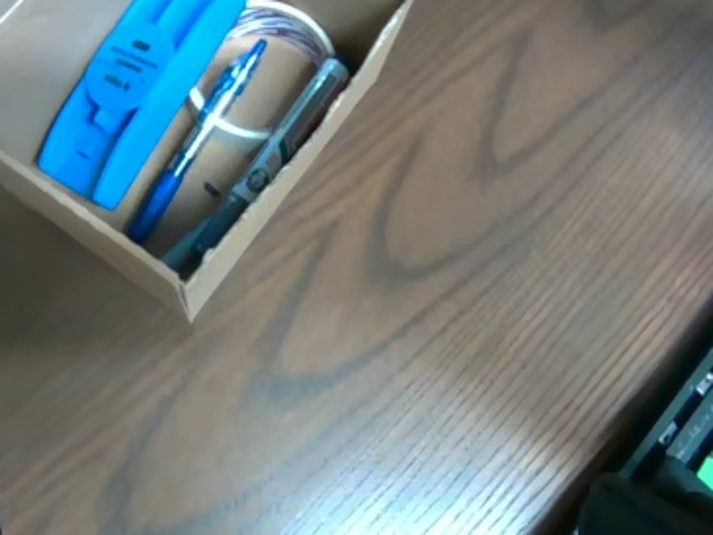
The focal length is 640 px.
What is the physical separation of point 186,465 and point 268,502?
0.048 metres

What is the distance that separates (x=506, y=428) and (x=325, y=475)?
0.107 meters

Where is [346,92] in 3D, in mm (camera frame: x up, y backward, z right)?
(89, -327, -6)

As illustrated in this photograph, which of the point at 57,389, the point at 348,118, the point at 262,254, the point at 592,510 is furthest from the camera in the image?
the point at 348,118

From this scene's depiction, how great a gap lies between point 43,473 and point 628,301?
35.0cm

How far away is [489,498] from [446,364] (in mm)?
77

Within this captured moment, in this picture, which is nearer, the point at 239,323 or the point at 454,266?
the point at 239,323

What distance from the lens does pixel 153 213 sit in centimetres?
34.5

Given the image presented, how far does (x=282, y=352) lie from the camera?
354 millimetres

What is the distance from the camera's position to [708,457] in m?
0.367

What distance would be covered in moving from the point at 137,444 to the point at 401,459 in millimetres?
144

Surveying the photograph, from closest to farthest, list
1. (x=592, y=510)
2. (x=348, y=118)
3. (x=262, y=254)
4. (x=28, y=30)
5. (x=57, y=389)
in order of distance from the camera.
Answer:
(x=592, y=510) < (x=28, y=30) < (x=57, y=389) < (x=262, y=254) < (x=348, y=118)

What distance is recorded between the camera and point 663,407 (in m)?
0.375

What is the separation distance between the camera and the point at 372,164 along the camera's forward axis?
0.393 metres

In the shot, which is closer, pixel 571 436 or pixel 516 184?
pixel 571 436

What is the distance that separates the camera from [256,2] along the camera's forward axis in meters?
0.372

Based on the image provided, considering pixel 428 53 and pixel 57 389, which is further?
pixel 428 53

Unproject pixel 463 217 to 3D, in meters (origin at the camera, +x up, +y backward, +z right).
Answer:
(0.030, -0.396, 0.063)

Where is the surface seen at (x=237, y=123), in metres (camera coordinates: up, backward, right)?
(0.087, -0.380, -0.073)

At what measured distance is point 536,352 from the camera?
0.383m

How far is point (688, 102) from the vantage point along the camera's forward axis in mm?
448

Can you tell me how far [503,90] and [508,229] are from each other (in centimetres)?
9.3

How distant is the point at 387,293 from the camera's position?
375 millimetres
